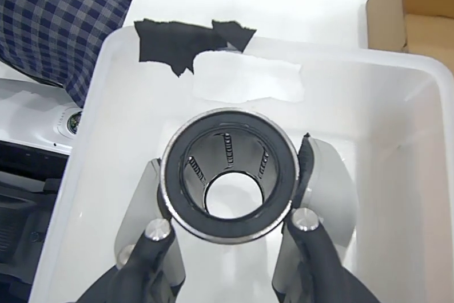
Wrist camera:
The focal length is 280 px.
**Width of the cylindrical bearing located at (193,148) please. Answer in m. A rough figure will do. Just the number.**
0.05

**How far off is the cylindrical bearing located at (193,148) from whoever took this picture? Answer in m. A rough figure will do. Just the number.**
0.11

